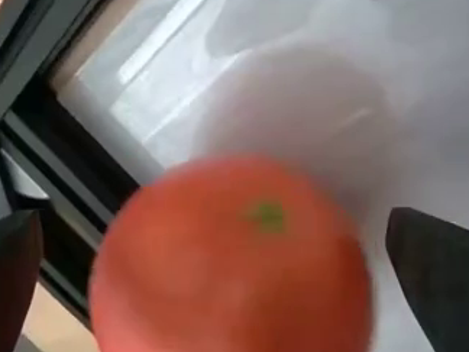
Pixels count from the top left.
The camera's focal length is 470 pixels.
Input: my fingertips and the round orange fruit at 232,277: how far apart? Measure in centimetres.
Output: 1.5 centimetres
